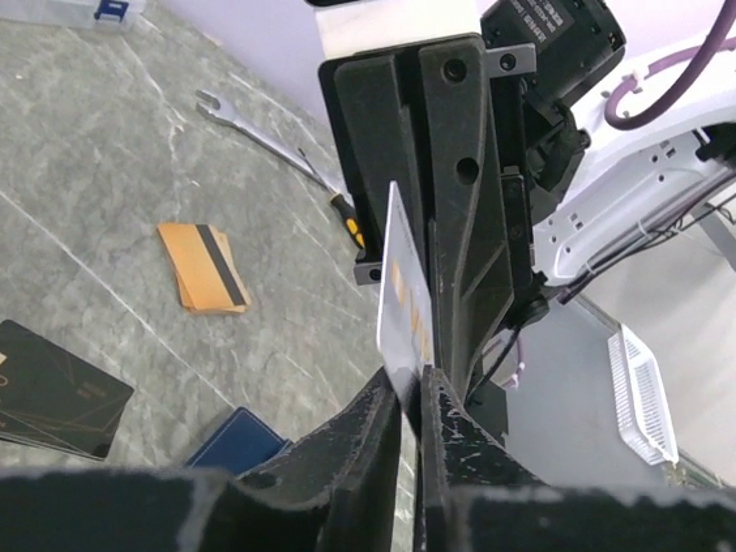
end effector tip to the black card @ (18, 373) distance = 30.0 centimeters.
